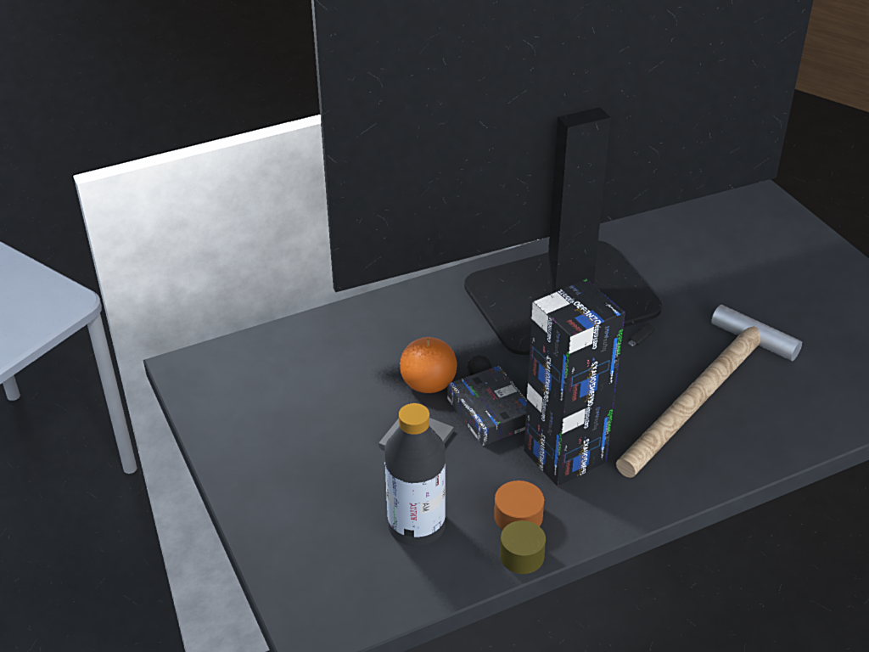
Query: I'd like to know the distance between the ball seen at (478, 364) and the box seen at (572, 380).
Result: Around 0.23 m, point to point.
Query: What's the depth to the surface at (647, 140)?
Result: 1.48 m, roughly.
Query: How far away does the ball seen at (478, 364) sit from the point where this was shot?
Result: Roughly 1.46 m.
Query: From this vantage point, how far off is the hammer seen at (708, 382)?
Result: Somewhere near 1.44 m.
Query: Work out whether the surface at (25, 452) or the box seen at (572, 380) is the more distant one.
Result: It's the surface at (25, 452).
